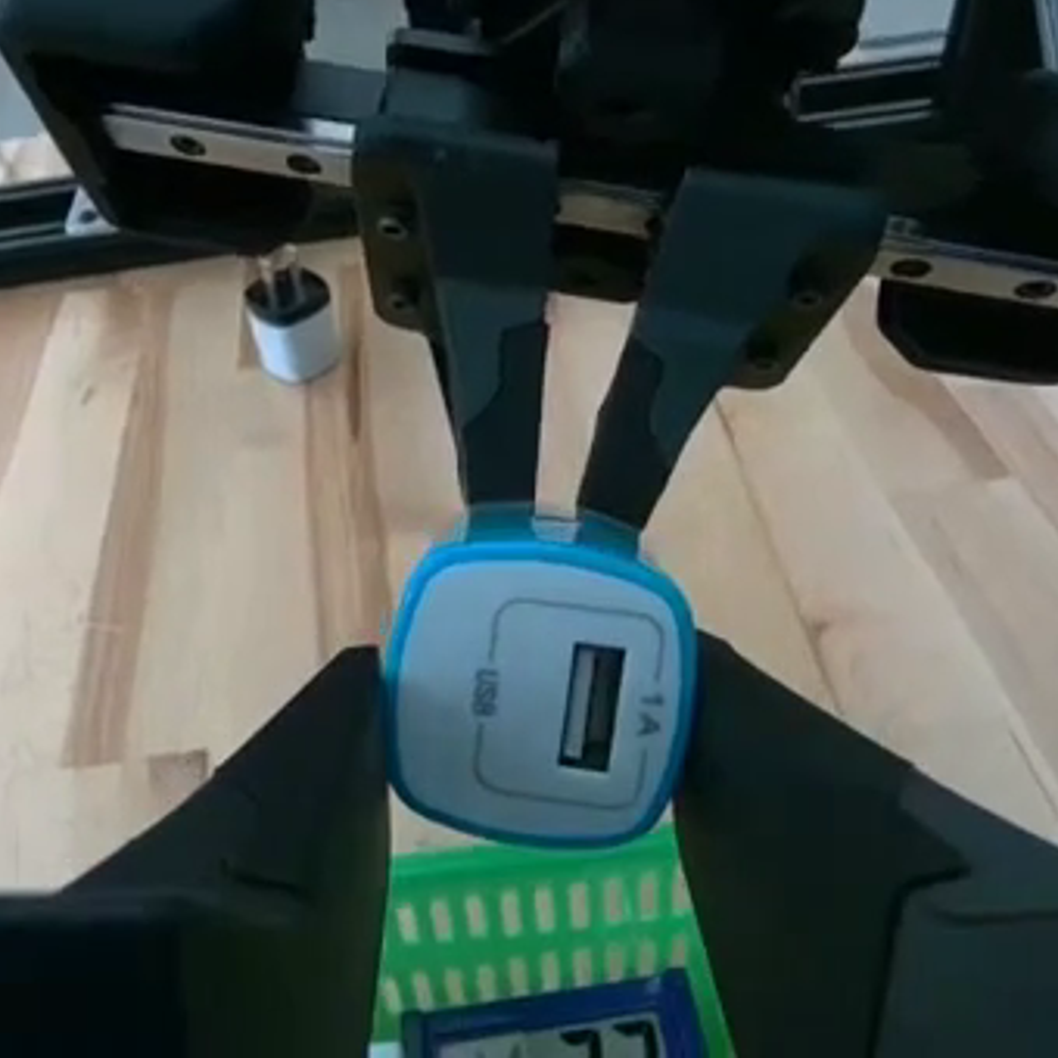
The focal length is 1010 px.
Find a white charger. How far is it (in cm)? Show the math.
Pixel: (543, 642)
Endpoints: (388, 656), (693, 700)
Apparent size = sqrt((693 - 388)^2 + (700 - 656)^2) = 308 px
Actual size ≈ 2.9 cm
Distance = focal length * actual size / apparent size = 1010 * 2.9 / 308 = 9.5 cm
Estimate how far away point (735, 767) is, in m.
0.083
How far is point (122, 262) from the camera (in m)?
0.481
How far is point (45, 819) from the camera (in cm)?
27.5
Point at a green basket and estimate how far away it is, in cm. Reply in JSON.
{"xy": [514, 919], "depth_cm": 20.6}
